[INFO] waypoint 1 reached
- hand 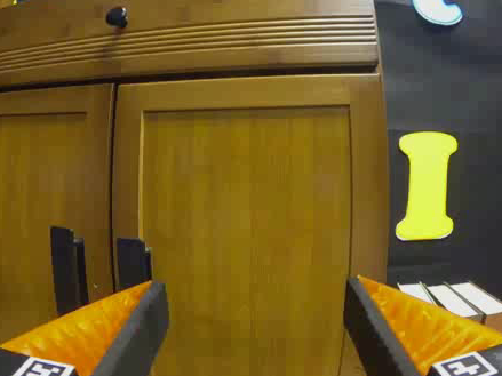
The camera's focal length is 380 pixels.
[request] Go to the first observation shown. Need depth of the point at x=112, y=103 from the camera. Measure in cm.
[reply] approx. 37.6 cm
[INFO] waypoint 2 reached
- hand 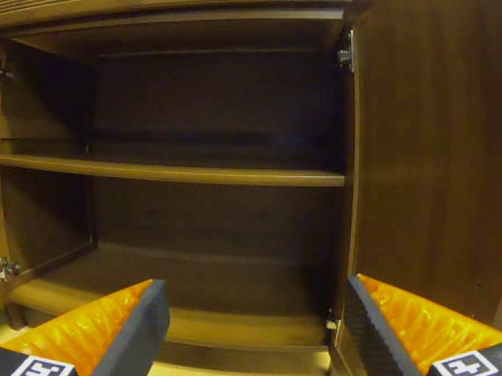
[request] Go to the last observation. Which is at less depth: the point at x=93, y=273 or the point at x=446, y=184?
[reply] the point at x=446, y=184
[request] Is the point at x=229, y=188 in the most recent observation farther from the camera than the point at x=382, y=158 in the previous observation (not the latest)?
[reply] yes
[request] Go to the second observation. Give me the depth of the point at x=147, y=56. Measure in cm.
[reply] approx. 79.6 cm
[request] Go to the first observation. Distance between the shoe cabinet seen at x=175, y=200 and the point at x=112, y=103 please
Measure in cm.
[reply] approx. 14.2 cm
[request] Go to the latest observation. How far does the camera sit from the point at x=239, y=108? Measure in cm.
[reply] approx. 79.7 cm
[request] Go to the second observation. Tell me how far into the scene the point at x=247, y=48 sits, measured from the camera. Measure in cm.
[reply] approx. 63.1 cm
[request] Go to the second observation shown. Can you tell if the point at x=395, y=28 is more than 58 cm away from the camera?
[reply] no
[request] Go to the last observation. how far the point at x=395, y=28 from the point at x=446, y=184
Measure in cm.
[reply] approx. 16.0 cm
